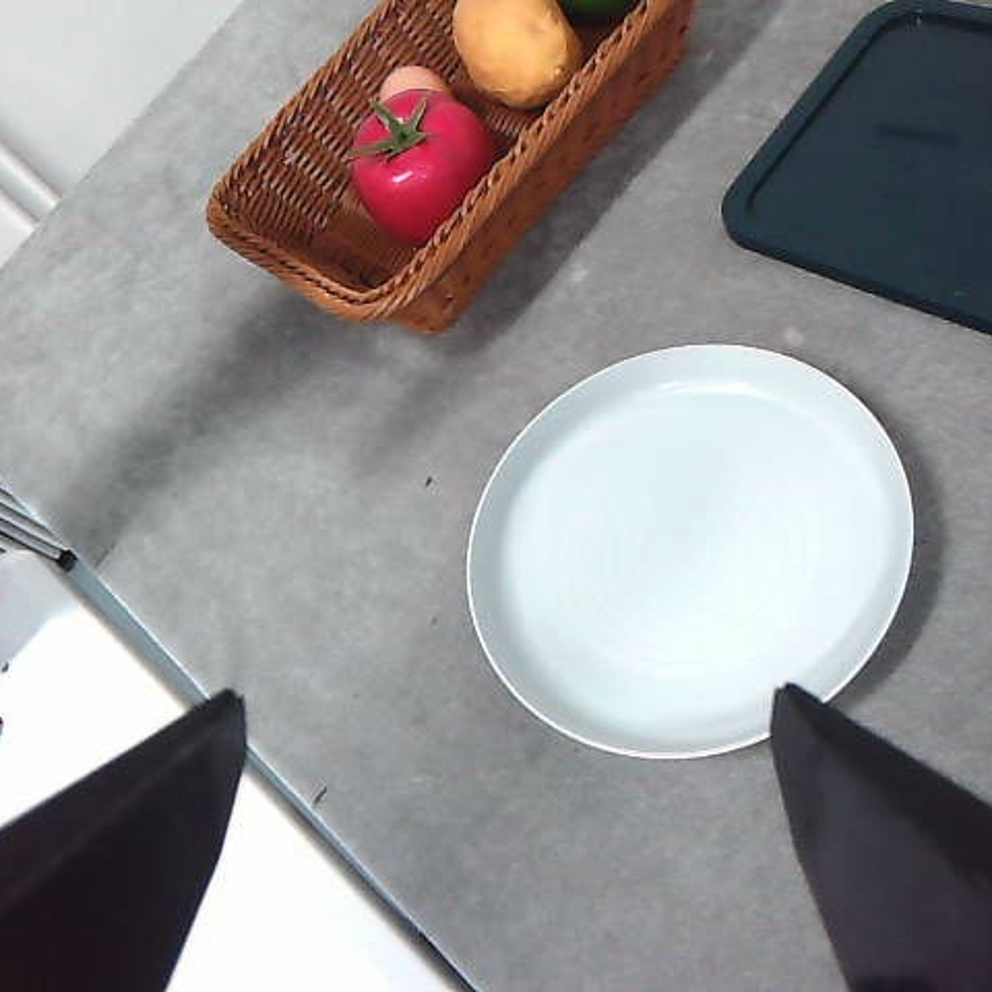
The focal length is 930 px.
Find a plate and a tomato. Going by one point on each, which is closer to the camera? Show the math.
Plate: pixel (691, 538), depth ≈ 39.9 cm
Tomato: pixel (420, 145), depth ≈ 48.5 cm
Comparison: 39.9 < 48.5
Closer to the camera: plate
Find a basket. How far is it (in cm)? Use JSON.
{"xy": [282, 205], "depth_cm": 58.5}
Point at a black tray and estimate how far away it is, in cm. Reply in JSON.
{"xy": [957, 170], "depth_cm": 42.6}
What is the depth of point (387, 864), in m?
0.391
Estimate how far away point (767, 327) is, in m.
0.434
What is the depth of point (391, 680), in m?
0.432
